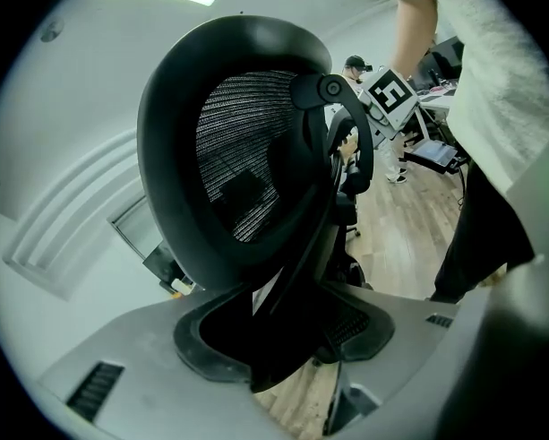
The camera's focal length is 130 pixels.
Q1. I need to know which is nearer the camera, the surface at (176, 294) or the surface at (396, 179). Return JSON.
A1. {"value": "surface at (176, 294)"}

Q2. Distance of the surface at (373, 280) relative to the surface at (398, 258)? I need it in inches. Return JSON.
A2. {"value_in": 10.9}

Q3. Estimate how far from the lens the surface at (394, 159) is. I need it in inches. Return JSON.
A3. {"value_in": 47.7}

Q4. Does the camera see the surface at (398, 258) from a shorter distance than the surface at (346, 132)? Return JSON.
A4. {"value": false}

Q5. Tell me how far into the scene the surface at (381, 216) sits, measured from the camera. I need it in inches. Return JSON.
A5. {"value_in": 46.3}

